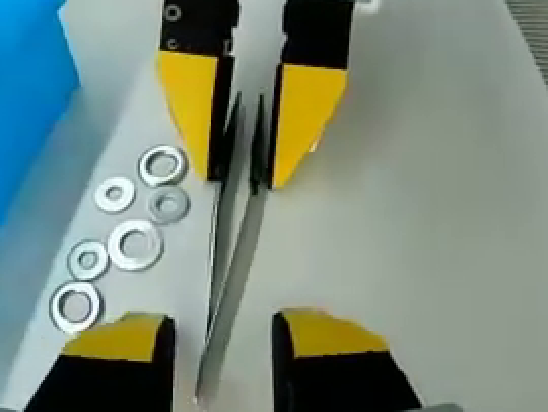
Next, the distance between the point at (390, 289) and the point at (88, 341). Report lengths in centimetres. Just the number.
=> 10
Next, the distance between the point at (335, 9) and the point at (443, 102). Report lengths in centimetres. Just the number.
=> 9
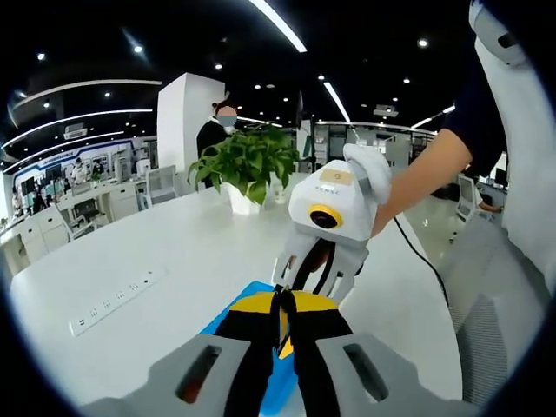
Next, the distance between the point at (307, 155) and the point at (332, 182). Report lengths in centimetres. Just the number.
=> 193
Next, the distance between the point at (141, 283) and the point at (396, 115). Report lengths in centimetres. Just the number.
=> 655
